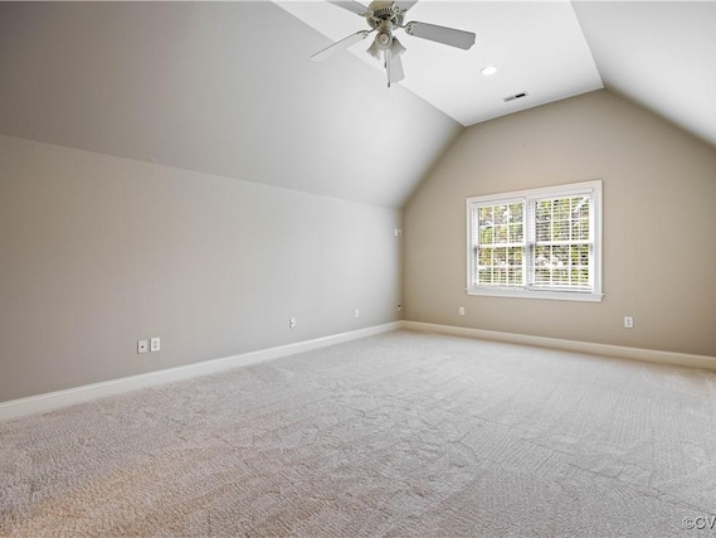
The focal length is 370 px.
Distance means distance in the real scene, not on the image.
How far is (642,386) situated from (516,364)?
1145mm

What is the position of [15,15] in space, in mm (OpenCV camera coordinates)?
(-2153, -1592, 2321)

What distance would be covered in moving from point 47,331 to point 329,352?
114 inches

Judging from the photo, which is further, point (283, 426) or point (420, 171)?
point (420, 171)

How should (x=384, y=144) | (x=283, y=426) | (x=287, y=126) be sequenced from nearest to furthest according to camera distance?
(x=283, y=426) < (x=287, y=126) < (x=384, y=144)

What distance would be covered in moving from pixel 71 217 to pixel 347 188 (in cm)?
335

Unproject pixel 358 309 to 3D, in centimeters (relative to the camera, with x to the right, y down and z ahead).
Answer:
(0, 64, 586)

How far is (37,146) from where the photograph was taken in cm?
296

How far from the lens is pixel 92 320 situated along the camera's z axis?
10.6ft

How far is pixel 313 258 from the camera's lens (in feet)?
17.0

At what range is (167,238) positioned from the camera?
371 cm

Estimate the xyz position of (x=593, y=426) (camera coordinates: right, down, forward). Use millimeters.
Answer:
(1682, 1123, 2625)

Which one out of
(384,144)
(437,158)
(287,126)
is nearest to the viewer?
(287,126)

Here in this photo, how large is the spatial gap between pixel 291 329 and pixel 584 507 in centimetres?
370

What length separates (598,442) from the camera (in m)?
2.39

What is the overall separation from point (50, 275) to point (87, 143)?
3.78 ft

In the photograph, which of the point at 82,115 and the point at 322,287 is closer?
the point at 82,115

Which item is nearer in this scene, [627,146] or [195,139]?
[195,139]

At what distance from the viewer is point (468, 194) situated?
585 cm

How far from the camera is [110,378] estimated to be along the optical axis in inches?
131

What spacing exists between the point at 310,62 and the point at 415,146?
241 centimetres

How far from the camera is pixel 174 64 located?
3.02 m

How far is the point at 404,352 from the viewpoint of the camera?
4850 millimetres
